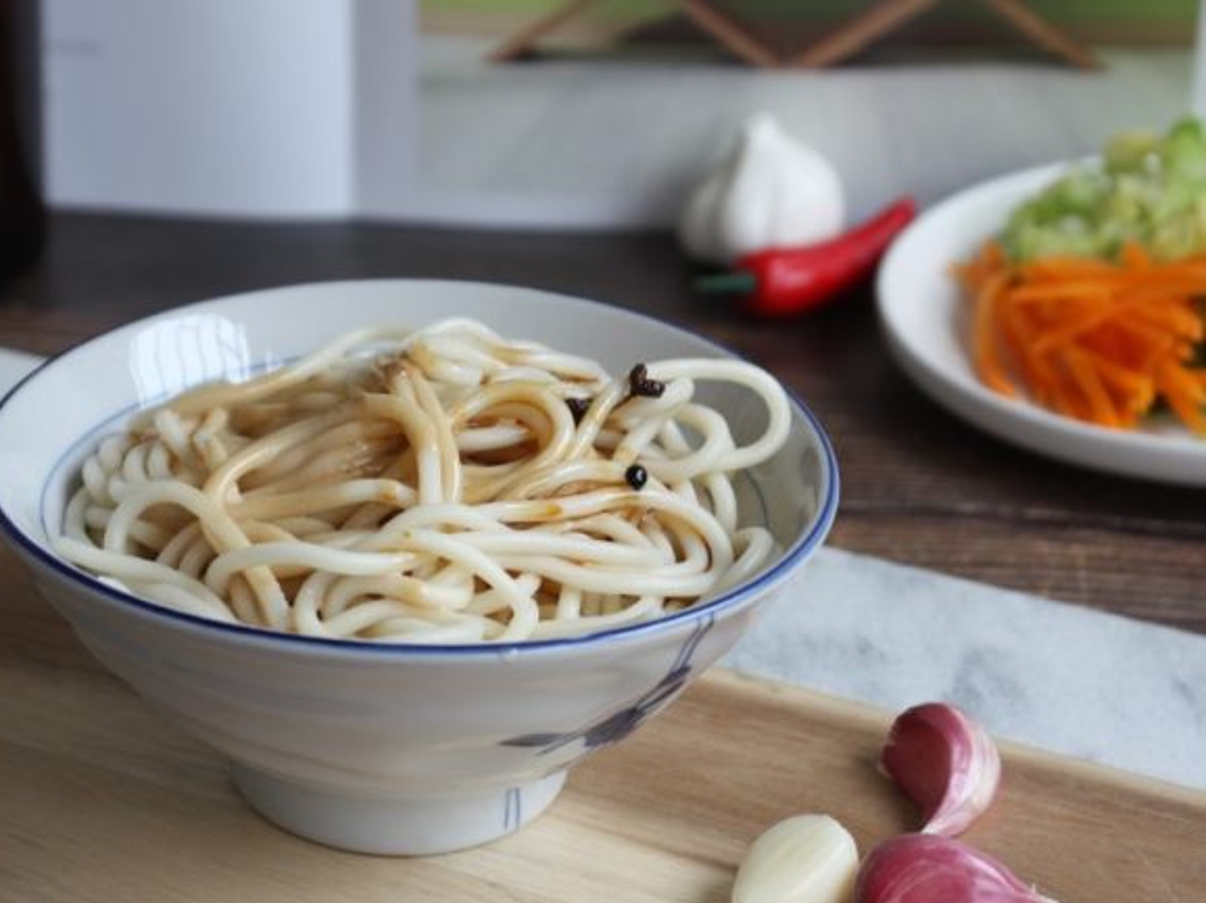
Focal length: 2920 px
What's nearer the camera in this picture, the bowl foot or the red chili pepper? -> the bowl foot
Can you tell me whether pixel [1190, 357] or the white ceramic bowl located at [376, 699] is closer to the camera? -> the white ceramic bowl located at [376, 699]
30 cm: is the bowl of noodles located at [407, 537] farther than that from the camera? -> yes
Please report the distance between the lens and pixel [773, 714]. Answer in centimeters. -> approximately 60.1 cm
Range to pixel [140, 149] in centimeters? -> approximately 94.1 cm
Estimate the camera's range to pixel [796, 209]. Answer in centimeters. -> approximately 87.3 cm
